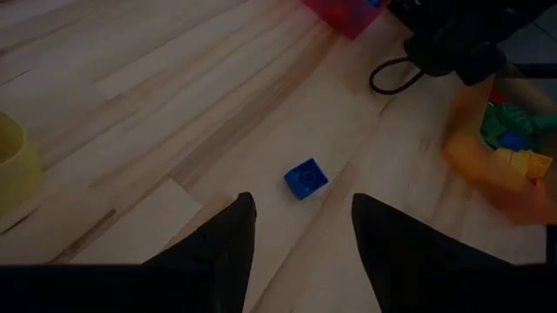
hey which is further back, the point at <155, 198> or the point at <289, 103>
the point at <289, 103>
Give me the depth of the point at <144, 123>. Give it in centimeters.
27.6 centimeters
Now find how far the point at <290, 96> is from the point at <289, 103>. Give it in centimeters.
1.2 centimeters
